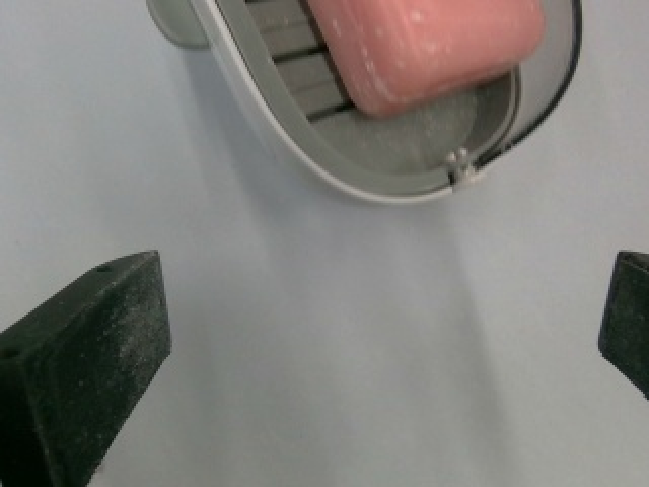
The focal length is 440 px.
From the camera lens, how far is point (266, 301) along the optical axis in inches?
6.34

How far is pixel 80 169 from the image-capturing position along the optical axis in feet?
0.532

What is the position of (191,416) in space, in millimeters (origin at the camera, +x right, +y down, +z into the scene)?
(-49, 64, 164)

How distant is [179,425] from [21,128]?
0.121m

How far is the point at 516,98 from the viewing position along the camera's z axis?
14.7 centimetres

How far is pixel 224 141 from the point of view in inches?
6.29

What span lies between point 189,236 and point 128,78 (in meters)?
0.060

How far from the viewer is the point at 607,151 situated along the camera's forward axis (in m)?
0.153

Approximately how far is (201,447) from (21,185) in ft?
0.379

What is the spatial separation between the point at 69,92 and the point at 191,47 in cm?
4.6

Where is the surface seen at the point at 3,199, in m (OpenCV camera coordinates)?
(-0.116, -0.016, 0.164)

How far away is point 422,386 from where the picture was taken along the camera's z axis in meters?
0.160

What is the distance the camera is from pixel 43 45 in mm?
161

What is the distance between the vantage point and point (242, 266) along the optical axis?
16.1cm
